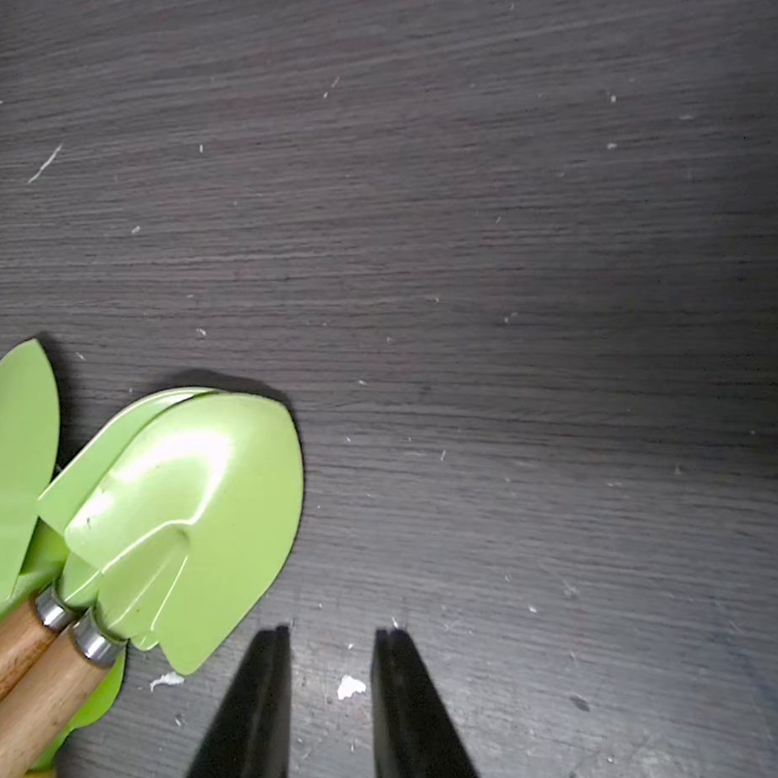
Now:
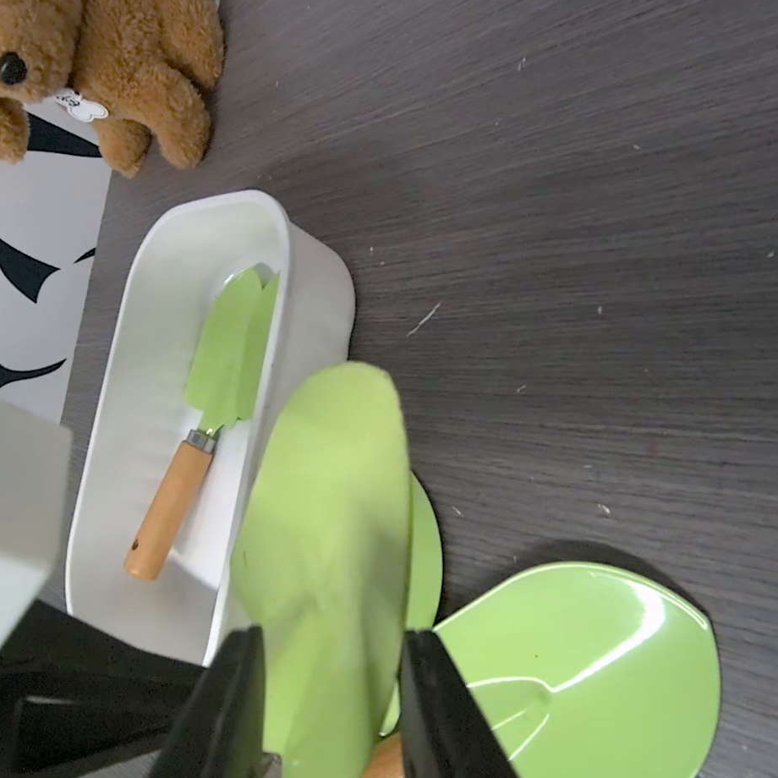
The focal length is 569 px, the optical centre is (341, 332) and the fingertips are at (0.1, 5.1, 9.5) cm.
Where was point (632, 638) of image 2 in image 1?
[236, 445]
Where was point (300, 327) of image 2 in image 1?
out of view
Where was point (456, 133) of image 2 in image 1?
out of view
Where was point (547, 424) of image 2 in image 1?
[158, 261]
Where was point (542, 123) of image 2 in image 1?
out of view
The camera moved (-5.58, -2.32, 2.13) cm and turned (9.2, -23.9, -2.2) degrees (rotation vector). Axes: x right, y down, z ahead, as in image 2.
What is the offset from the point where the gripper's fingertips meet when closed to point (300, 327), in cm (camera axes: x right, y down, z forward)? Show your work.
In image 1: out of view, so can't triangulate
Depth ≈ 26.5 cm
Right of the camera = (x − centre x) × depth / focal length = (300 − 341) × 26.5 / 569 = -1.9 cm
Down from the camera = (y − centre y) × depth / focal length = (327 − 332) × 26.5 / 569 = -0.2 cm
Offset = (right, down, depth) − fingertips = (-1.9, -0.2, 26.5) − (0.1, 5.1, 9.5) = (-2.0, -5.3, 17.0) cm
Between the fingers? no
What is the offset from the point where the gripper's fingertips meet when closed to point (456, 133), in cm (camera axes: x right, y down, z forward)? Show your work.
In image 1: out of view, so can't triangulate
Depth ≈ 29.3 cm
Right of the camera ≈ 5.9 cm
Down from the camera ≈ -9.6 cm
Offset = (right, down, depth) − fingertips = (5.9, -9.6, 29.3) − (0.1, 5.1, 9.5) = (5.8, -14.7, 19.8) cm
Between the fingers? no
